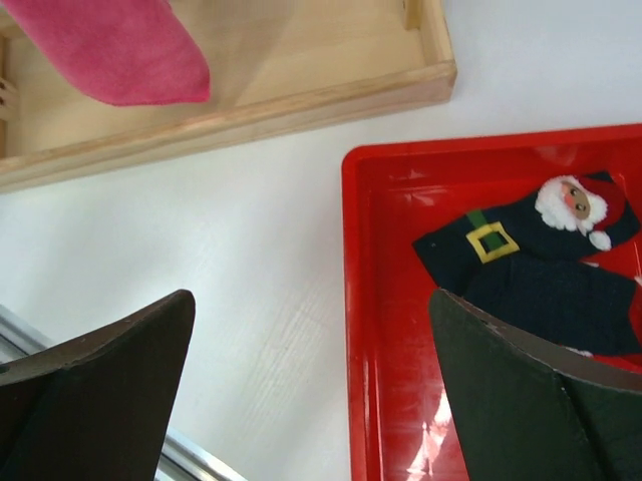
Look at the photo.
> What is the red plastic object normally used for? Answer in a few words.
Holding or carrying items
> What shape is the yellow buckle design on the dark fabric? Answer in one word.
Square
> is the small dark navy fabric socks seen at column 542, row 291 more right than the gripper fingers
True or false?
true
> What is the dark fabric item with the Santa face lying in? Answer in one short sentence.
The dark fabric item with the Santa face is lying in the red tray.
